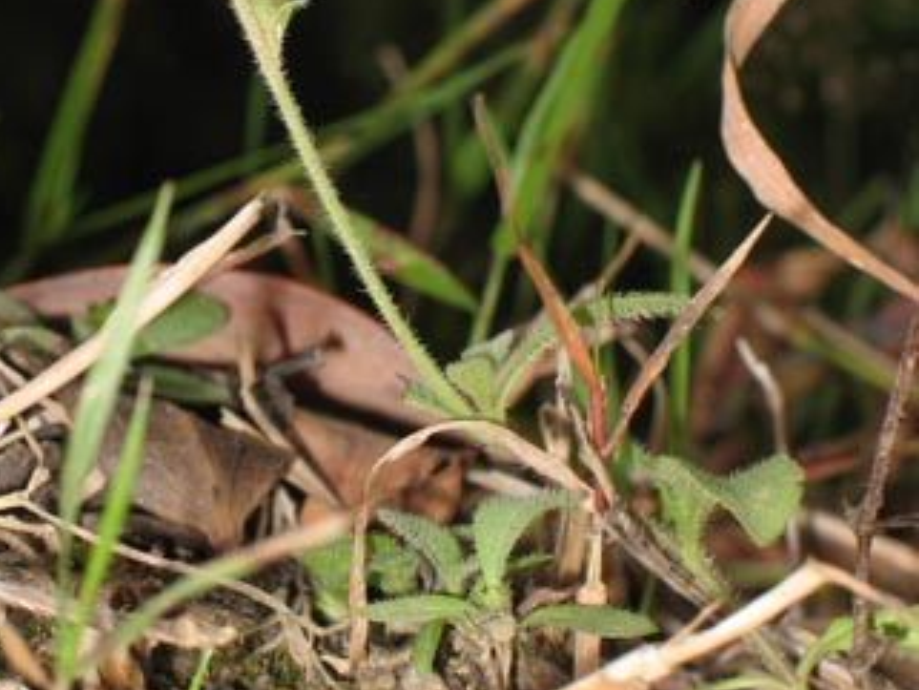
I wonder if the dry brown leaf at [270, 333] is further away from the camera than the thin stick at [95, 342]. Reply YES or NO.
=> YES
For this image, determine the depth of point [350, 559]. Round it.
=> 0.30 m
Need depth of point [553, 551] from the camera. Round it.
=> 0.31 m
Let me check the distance from the dry brown leaf at [270, 333] to the thin stick at [95, 342]. Round it.
=> 0.05 m
What's the straight distance from the grass blade at [110, 365] over to point [10, 545]? Round it.
=> 0.04 m
At what distance from the camera does the grass blade at [110, 365] appear? Round it.
=> 0.27 m
Tell me the distance from the viewpoint to point [10, 545]. Round it.
=> 0.30 m
Please tell me the depth of point [785, 333] as seen from the camera. Round it.
=> 0.40 m
